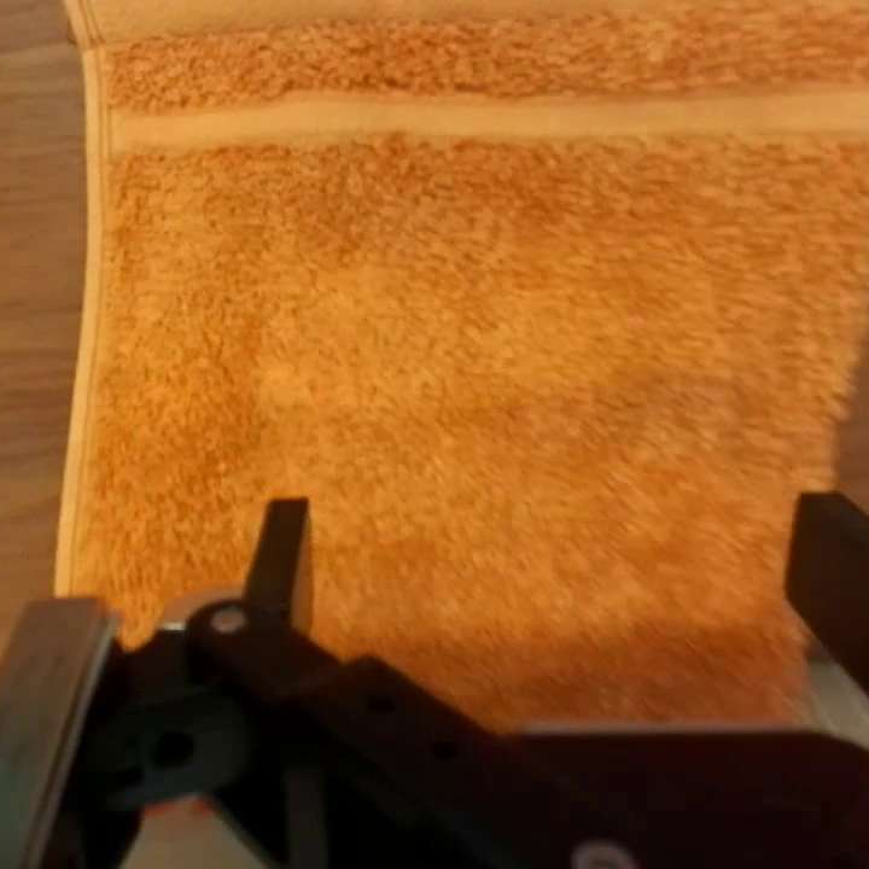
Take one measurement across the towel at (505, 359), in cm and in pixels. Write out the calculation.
Actual size ≈ 18.9 cm
Endpoints: (79, 352), (854, 366)
Size in pixels = √((854 - 79)² + (366 - 352)²) = 775 px
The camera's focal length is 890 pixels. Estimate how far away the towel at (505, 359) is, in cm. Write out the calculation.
Distance = focal length × actual size / size in pixels = 890 × 18.9 / 775 = 21.7 cm
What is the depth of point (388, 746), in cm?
8.5
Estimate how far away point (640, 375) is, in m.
0.213
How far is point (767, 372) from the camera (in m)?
0.212
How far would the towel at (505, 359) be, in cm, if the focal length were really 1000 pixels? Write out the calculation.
Distance = focal length × actual size / size in pixels = 1000 × 18.9 / 775 = 24.4 cm
